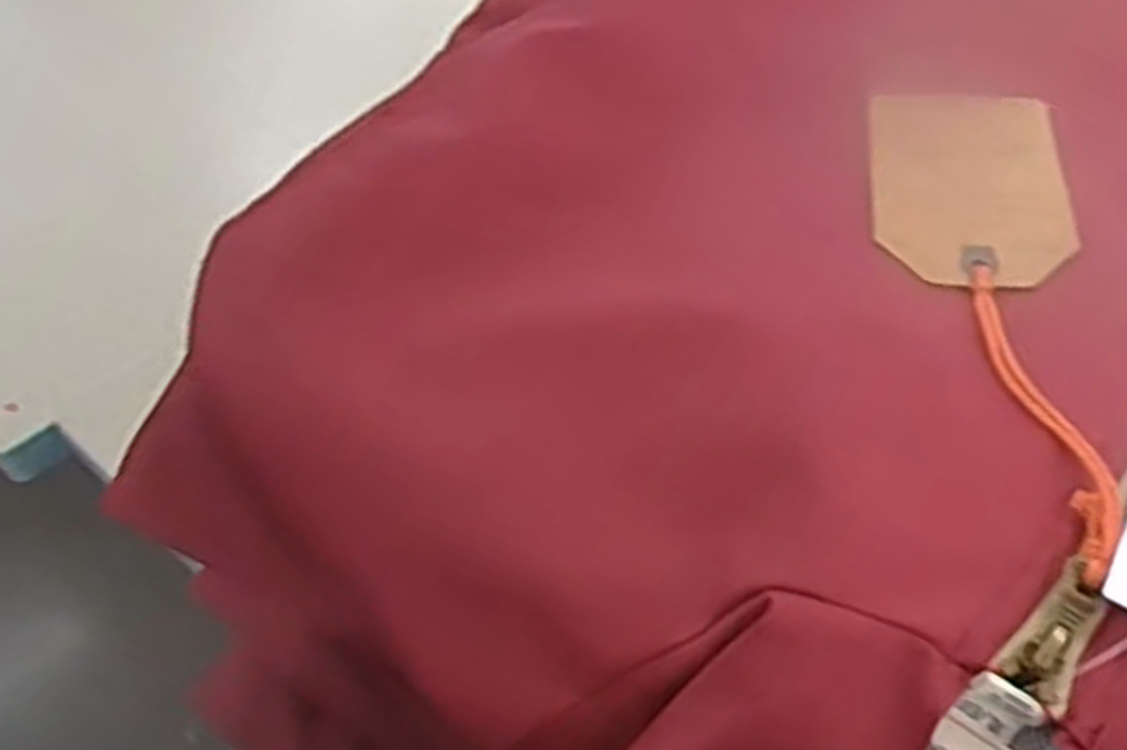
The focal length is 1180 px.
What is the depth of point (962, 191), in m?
0.359
